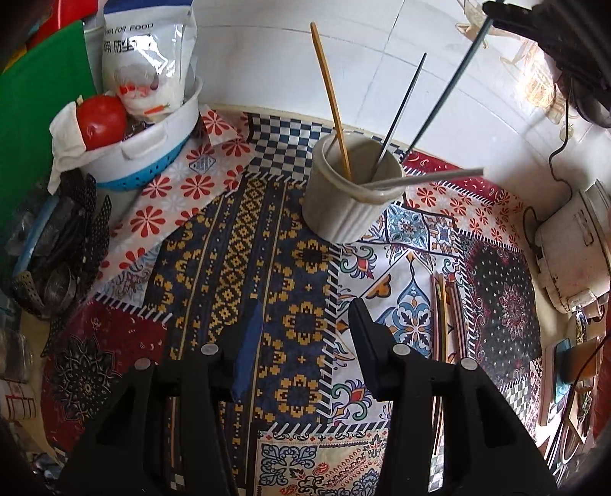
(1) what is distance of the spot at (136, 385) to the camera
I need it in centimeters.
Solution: 5 centimeters
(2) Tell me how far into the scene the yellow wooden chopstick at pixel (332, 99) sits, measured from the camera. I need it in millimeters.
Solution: 188 millimeters
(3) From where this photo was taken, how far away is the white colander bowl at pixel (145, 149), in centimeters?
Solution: 17 centimeters
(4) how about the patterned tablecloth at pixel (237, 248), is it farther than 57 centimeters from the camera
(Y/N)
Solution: N
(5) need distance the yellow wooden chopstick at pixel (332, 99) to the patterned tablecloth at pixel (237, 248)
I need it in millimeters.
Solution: 177 millimeters
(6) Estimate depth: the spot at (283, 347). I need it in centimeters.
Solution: 20 centimeters
